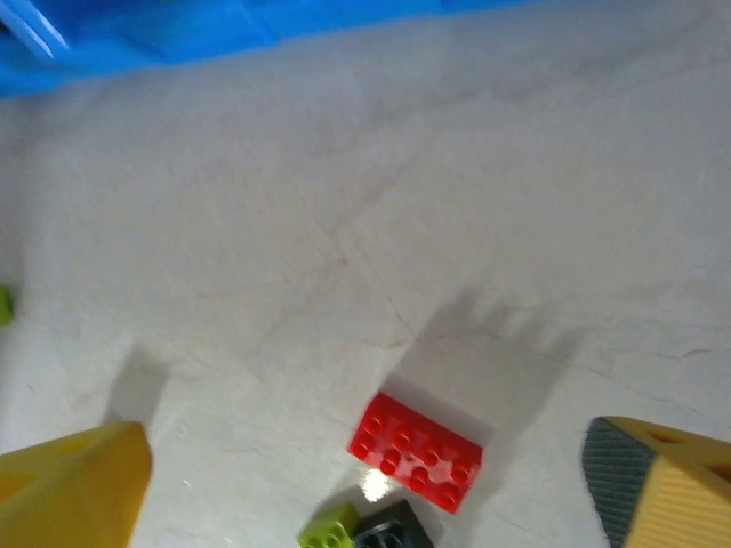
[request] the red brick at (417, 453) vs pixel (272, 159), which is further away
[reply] pixel (272, 159)
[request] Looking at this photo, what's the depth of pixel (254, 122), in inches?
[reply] about 10.4in
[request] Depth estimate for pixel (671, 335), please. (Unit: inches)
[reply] about 8.1in
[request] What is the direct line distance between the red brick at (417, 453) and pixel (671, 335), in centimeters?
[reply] about 13.2cm
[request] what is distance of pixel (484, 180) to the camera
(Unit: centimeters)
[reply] about 22.6cm
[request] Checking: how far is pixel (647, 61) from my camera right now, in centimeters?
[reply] about 20.2cm
